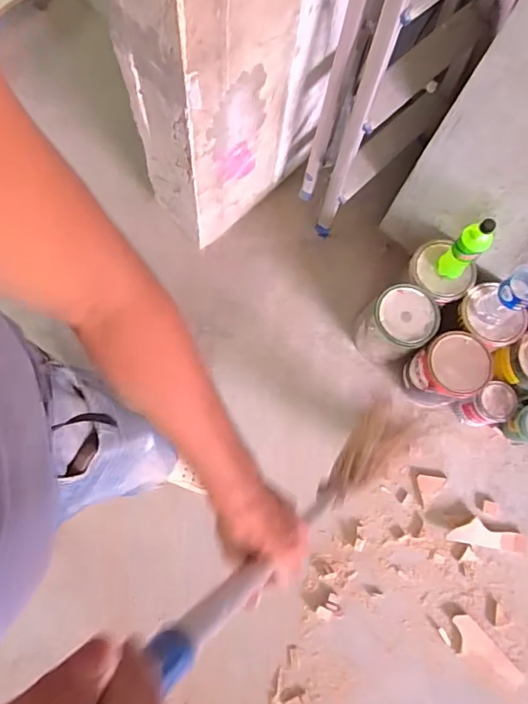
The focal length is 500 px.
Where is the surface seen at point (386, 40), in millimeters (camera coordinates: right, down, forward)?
(223, -569, 917)

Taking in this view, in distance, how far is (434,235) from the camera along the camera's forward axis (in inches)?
52.79

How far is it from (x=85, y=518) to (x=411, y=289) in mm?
990

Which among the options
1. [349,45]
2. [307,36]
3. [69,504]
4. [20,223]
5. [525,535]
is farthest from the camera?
[525,535]

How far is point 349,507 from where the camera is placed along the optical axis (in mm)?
1282

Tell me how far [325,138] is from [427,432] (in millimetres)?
882

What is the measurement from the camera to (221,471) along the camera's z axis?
431mm

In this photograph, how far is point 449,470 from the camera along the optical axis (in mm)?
1317

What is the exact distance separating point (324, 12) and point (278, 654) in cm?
141.1

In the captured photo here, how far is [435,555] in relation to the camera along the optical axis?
1.267 m

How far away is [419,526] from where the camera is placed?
4.215ft

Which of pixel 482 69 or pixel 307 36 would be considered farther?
pixel 307 36

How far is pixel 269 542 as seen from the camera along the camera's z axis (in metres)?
0.474

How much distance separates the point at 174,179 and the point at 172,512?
83.0 cm

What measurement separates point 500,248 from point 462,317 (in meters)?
0.182

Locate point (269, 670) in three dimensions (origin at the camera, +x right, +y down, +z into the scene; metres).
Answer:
(0.013, 0.749, 1.165)

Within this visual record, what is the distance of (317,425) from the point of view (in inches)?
51.59

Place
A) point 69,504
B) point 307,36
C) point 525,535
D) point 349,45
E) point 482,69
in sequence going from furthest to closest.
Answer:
1. point 525,535
2. point 349,45
3. point 307,36
4. point 482,69
5. point 69,504

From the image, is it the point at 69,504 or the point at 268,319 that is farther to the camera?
the point at 268,319

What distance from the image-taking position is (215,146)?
106.7 cm

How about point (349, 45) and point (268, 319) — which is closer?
point (349, 45)

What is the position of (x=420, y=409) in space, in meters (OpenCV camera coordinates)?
(0.423, 0.156, 1.356)

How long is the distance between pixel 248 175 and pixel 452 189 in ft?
1.617
